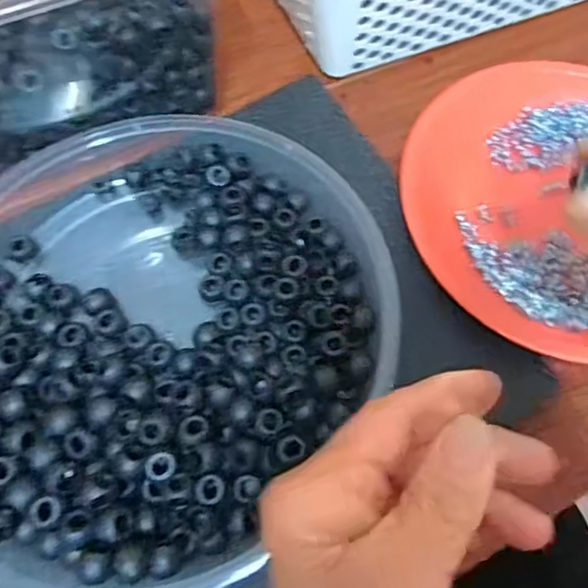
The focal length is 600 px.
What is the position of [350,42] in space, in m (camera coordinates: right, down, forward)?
(0.036, -0.161, 0.363)

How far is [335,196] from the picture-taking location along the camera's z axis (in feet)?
1.079

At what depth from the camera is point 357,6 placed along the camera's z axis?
33.1cm

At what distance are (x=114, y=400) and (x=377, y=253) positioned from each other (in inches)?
5.70

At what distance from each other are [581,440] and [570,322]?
0.061m

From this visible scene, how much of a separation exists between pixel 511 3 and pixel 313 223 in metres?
0.221

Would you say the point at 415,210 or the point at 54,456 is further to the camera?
the point at 415,210

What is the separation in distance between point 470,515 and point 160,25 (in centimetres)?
26.3

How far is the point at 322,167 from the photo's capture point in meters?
0.331

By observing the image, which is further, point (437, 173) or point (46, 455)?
point (437, 173)

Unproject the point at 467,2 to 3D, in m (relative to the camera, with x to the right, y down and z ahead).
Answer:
(0.115, -0.193, 0.364)

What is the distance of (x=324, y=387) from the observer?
295 millimetres

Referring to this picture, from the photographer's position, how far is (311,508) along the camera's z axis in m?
0.182

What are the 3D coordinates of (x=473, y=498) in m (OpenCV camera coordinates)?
(0.055, 0.061, 0.190)

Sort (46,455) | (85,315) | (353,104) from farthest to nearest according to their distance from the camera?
(353,104) → (85,315) → (46,455)

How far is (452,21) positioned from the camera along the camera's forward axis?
0.379 metres

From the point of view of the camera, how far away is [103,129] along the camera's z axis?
0.347 meters

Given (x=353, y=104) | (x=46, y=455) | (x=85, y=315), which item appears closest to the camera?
(x=46, y=455)

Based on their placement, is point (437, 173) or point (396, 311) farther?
point (437, 173)

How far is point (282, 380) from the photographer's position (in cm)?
29.7

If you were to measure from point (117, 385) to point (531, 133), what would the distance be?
0.937ft

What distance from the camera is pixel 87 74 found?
1.038 feet

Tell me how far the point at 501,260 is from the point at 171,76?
222 millimetres
